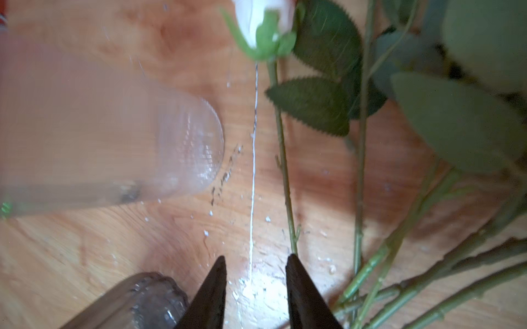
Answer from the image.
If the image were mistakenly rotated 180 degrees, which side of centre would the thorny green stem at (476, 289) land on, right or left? left
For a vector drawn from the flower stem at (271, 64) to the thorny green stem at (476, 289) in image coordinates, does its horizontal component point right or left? right
